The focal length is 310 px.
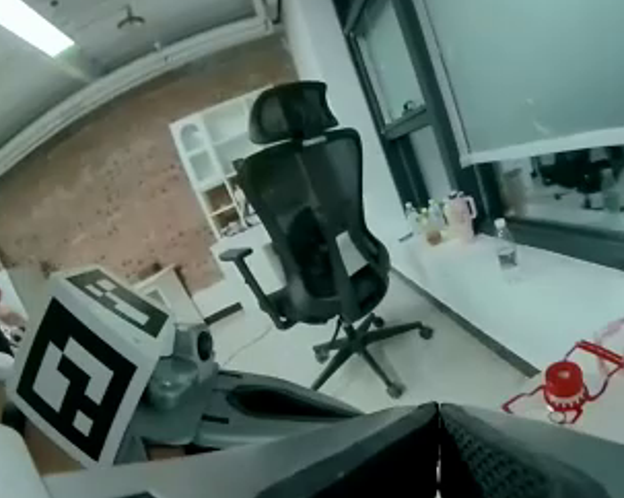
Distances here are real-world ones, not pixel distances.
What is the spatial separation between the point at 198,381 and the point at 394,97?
6.834 ft

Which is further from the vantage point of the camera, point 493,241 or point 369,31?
point 369,31

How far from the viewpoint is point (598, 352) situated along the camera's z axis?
1.202ft

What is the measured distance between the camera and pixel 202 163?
311.1 cm

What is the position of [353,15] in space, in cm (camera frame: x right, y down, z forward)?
(15.2, -153.2, 181.5)

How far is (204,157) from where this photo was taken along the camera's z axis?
122.07 inches

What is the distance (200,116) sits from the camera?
3040 mm

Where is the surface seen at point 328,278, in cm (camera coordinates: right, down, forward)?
(5.9, 11.2, 120.1)

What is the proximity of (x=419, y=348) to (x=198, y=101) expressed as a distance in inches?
124.00

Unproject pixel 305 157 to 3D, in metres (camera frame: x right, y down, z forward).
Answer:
(-0.030, -0.309, 1.083)

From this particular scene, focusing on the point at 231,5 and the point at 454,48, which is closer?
the point at 454,48

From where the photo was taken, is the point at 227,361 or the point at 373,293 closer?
the point at 373,293

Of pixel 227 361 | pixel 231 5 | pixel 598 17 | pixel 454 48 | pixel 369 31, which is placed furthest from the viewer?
pixel 231 5

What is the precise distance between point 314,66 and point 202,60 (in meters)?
1.55

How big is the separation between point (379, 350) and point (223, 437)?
4.929 ft

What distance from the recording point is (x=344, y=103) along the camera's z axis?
2187mm

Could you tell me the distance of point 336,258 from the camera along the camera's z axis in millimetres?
1166

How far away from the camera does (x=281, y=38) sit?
3150mm

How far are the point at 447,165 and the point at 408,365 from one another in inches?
38.43

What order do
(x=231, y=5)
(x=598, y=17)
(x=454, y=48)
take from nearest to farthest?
1. (x=598, y=17)
2. (x=454, y=48)
3. (x=231, y=5)

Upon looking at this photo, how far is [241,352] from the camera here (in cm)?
237.0

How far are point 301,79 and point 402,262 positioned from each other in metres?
2.18

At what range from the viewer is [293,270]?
1164mm
